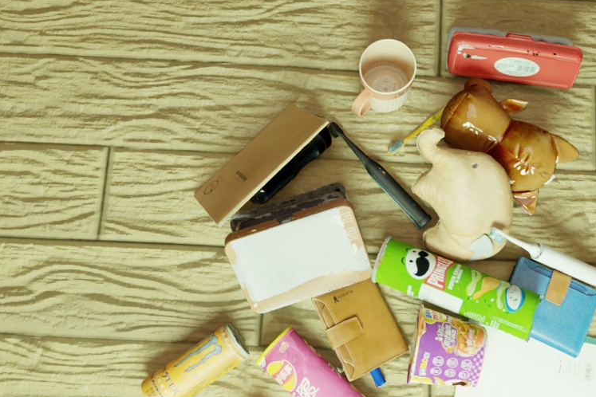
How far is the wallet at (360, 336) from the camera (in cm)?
104.6
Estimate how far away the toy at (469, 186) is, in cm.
103.4
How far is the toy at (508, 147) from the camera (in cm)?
108.4
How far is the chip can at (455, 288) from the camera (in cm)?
103.7
